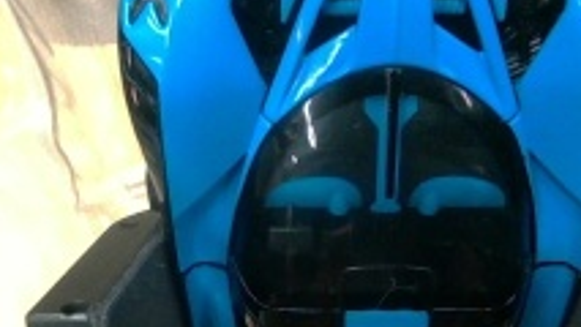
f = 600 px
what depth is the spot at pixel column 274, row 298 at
around 0.077 m

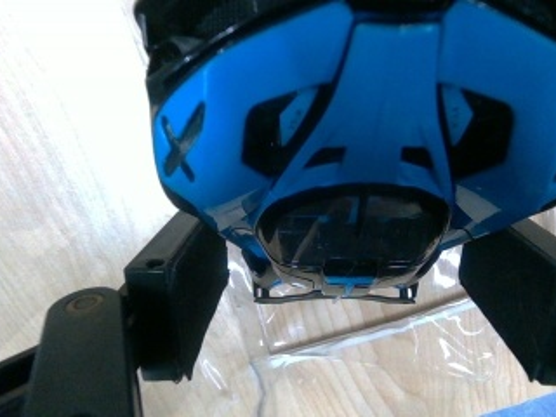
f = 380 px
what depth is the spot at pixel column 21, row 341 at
around 0.221 m

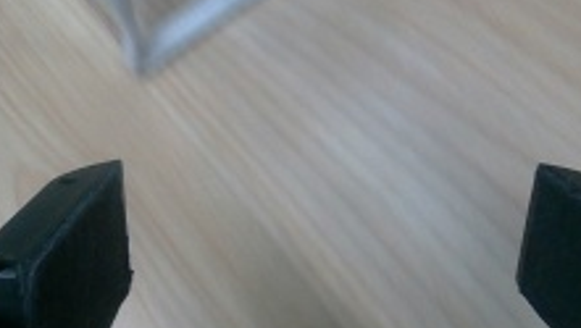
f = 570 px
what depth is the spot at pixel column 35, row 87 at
around 0.205 m

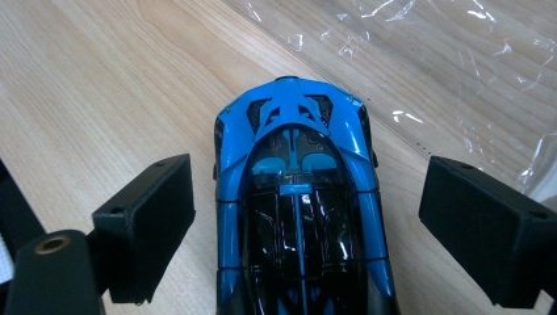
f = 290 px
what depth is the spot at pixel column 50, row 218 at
around 0.141 m

